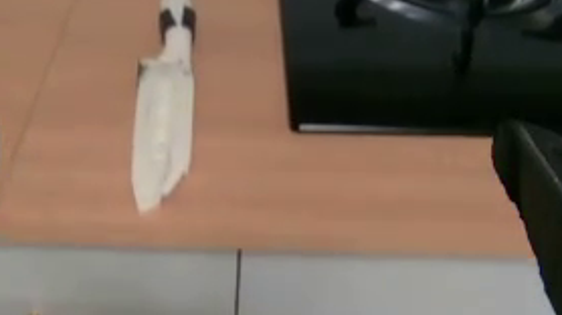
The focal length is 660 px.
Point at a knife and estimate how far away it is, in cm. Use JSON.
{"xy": [162, 103], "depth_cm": 48.1}
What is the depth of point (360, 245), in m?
0.414
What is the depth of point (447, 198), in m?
0.432
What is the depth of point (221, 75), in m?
0.529
